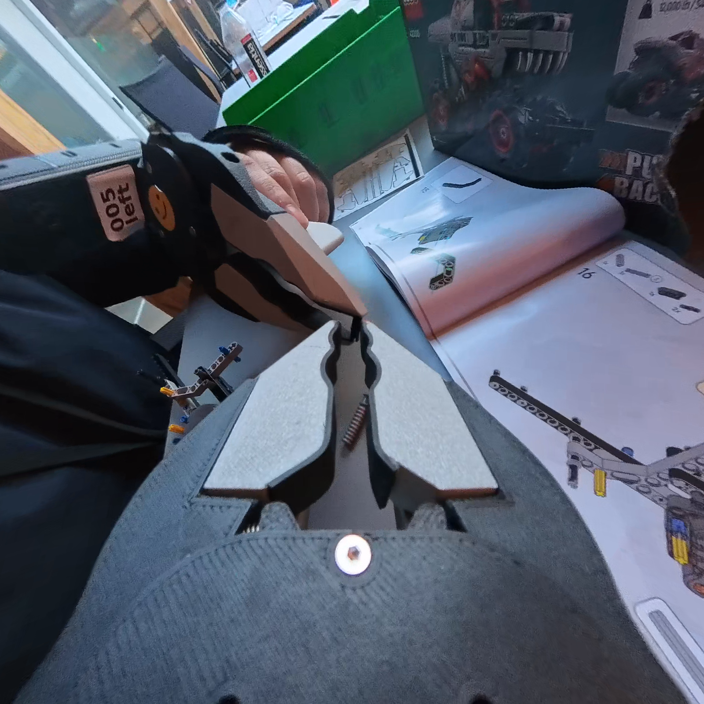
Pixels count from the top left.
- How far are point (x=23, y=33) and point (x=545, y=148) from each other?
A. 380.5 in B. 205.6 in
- B.
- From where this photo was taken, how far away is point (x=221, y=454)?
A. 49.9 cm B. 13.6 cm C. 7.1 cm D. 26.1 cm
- C.
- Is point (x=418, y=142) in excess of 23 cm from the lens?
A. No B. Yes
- B.
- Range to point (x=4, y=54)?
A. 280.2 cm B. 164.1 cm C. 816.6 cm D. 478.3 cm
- A.
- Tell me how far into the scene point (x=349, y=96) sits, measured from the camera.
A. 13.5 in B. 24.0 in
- A.
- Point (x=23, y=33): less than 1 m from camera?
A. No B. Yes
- A.
